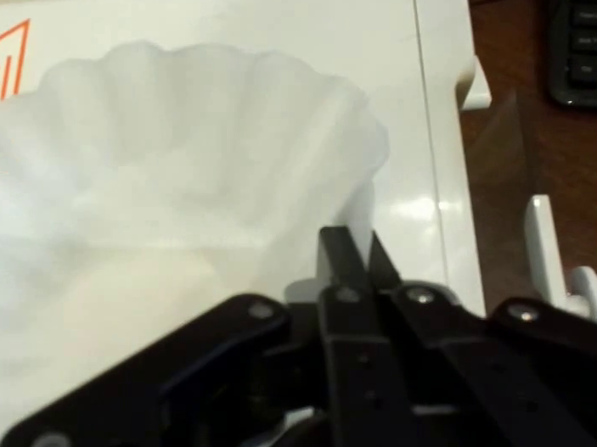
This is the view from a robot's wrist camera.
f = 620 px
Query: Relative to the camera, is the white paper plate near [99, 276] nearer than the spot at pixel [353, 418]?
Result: No.
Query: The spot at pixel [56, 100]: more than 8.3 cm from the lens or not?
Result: Yes.
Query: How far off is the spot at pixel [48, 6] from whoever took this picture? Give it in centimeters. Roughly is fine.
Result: 24 cm.
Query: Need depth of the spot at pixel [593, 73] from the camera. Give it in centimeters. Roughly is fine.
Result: 43 cm.
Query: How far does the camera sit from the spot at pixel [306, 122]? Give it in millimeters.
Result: 182 mm.
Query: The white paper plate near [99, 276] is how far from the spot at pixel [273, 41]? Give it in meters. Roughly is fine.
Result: 0.11 m.
